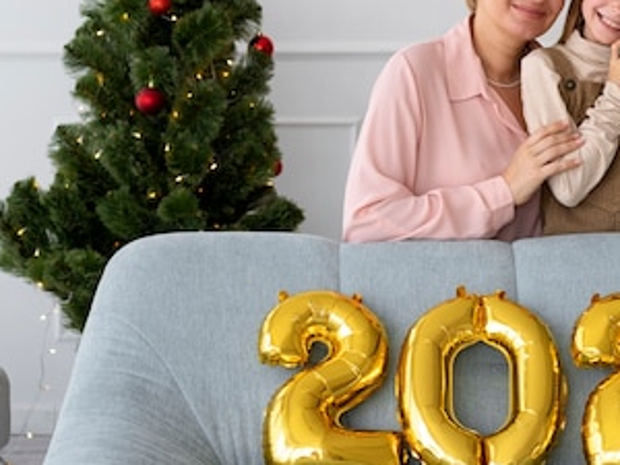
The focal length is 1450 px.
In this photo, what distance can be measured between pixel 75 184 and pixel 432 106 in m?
1.39

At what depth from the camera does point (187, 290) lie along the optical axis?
2396 millimetres

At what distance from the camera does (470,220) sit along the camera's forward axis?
252 cm

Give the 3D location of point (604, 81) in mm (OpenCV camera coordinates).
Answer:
(516, -264, 2529)

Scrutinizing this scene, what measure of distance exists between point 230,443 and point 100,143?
1.52 meters

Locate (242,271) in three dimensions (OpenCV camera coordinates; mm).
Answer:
(-112, 65, 2414)

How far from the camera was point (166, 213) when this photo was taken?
3547 mm

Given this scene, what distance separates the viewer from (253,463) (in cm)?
228

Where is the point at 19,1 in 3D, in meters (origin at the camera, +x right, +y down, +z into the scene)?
(-0.90, -0.72, 4.45)

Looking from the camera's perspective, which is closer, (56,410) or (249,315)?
(249,315)

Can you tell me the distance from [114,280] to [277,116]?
2028 millimetres

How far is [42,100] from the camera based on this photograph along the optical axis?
4457 millimetres

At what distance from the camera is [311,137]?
443 centimetres

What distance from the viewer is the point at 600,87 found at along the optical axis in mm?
2526

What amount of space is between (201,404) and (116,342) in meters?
0.17

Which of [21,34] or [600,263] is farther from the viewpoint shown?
[21,34]

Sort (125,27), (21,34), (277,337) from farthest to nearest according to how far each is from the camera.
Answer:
(21,34), (125,27), (277,337)

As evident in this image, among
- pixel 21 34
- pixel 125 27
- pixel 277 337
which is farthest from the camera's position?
pixel 21 34

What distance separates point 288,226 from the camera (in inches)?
149

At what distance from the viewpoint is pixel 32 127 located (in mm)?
4464

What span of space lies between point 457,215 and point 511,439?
47cm

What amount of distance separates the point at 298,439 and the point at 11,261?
1.73 m
